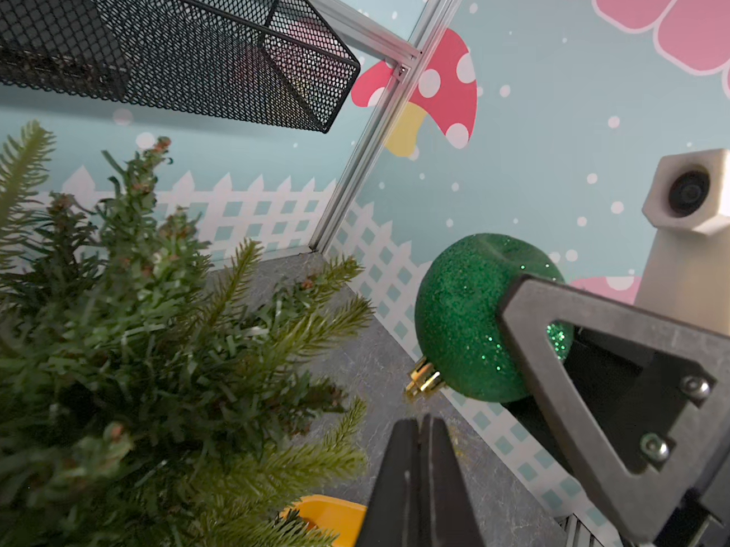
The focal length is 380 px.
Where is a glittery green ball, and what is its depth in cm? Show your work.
Location: (466, 317)
Opposite edges: (457, 391), (506, 236)
Apparent size = √((506 − 457)² + (391 − 236)²) = 163 px
Actual size ≈ 5.5 cm
Distance = focal length × actual size / apparent size = 380 × 5.5 / 163 = 12.8 cm
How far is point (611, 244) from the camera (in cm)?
59.3
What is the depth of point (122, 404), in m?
0.11
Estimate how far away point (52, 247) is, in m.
0.15
